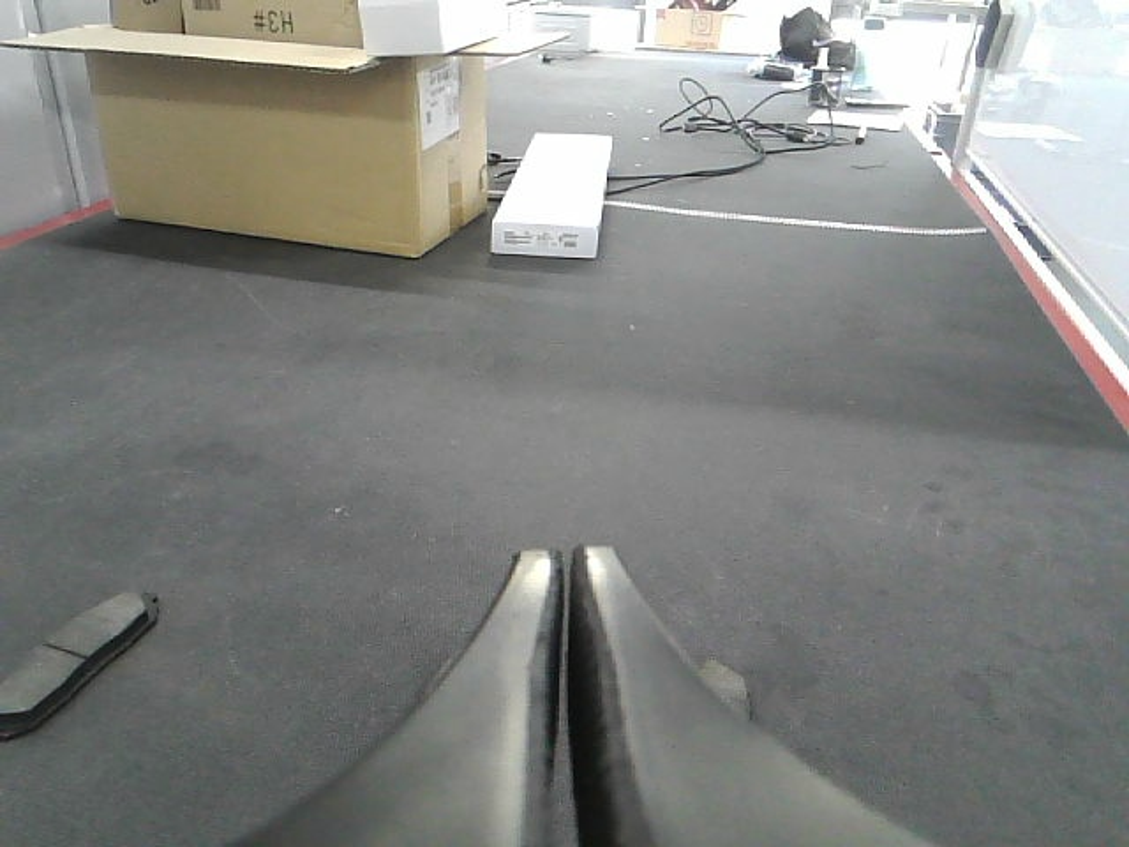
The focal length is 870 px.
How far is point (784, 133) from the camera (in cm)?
189.7
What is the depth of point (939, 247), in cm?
120.1
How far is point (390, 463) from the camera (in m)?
0.677
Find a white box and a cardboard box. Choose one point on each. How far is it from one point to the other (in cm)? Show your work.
White box: pixel (551, 212), depth ≈ 113.8 cm
Cardboard box: pixel (385, 27), depth ≈ 92.6 cm
Gap across the image ≈ 22.9 cm
Depth gap = 113.8 - 92.6 = 21.2 cm
Distance = √(gap across the image² + depth gap²) = √(22.9² + 21.2²) = 31.2 cm
